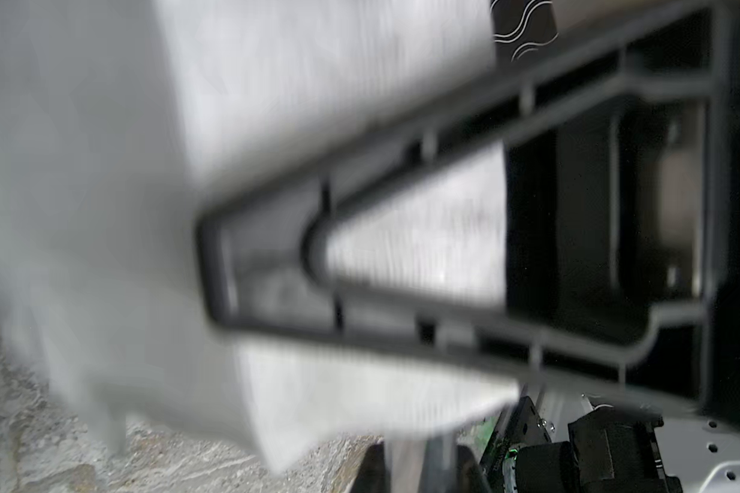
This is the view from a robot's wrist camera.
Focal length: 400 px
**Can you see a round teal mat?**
No.

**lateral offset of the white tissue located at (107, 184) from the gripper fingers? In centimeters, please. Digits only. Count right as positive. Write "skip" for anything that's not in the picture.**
-4.5

